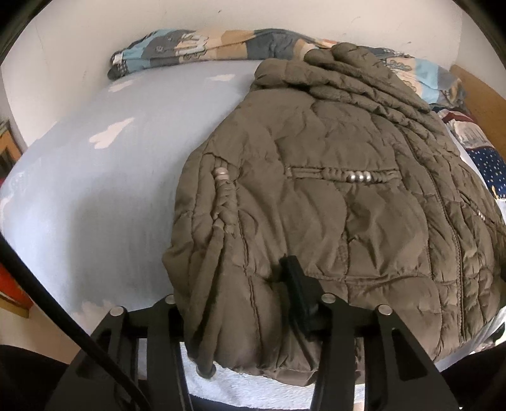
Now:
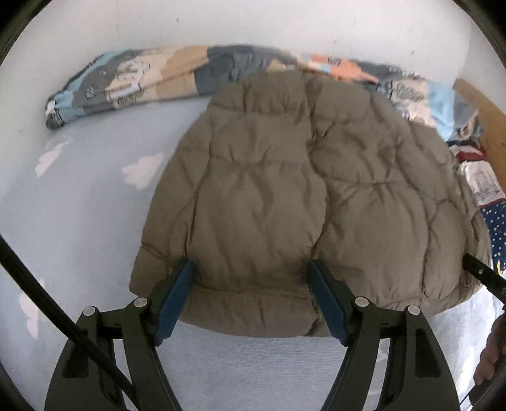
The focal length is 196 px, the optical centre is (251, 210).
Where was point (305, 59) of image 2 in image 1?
[320, 41]
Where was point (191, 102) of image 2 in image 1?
[242, 62]
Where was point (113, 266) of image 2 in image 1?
[213, 98]
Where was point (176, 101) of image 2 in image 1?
[231, 60]
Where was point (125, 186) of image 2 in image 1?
[212, 81]
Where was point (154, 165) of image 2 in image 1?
[230, 77]
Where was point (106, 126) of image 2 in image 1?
[177, 69]
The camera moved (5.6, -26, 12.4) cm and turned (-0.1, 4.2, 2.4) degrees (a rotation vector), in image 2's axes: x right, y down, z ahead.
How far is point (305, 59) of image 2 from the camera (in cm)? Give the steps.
Same point in image 1: (320, 41)
Lens distortion: too large to triangulate
Estimated depth: about 40.2 cm
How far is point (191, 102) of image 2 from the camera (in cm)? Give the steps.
Same point in image 1: (242, 62)
Lens distortion: too large to triangulate
Estimated depth: about 41.6 cm
